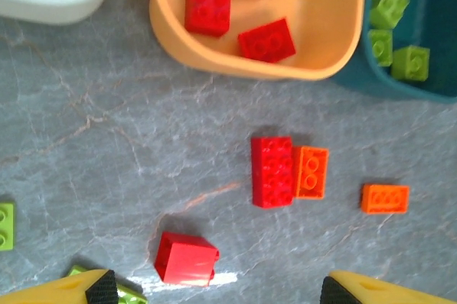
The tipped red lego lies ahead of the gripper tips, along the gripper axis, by 10.8cm.
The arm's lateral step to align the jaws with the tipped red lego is 2.5cm to the left.
